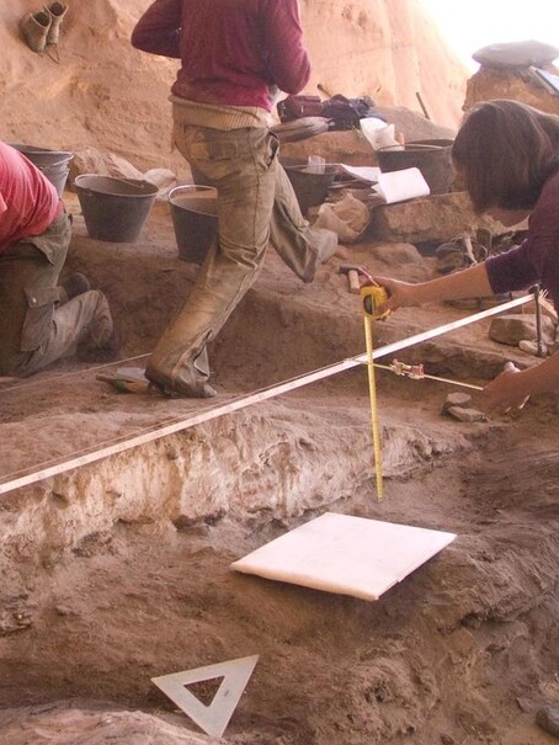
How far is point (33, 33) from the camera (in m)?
8.094
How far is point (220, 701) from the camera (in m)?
2.326
